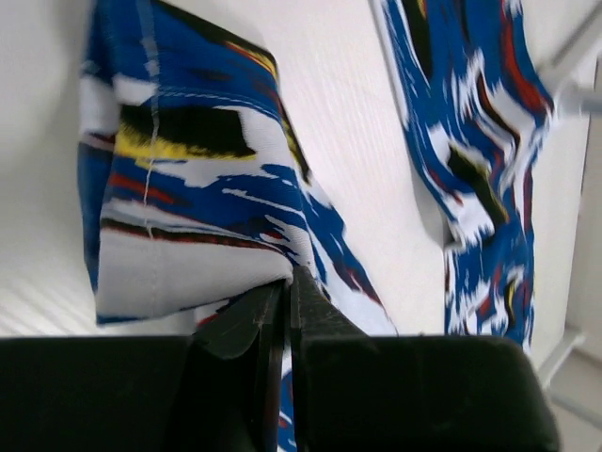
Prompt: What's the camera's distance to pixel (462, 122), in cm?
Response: about 30.8cm

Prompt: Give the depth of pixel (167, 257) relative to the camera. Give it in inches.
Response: about 5.3in

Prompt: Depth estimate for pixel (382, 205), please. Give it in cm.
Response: about 28.7cm

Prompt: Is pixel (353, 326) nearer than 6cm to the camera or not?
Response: no

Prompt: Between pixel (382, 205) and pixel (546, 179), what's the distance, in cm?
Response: about 32.1cm

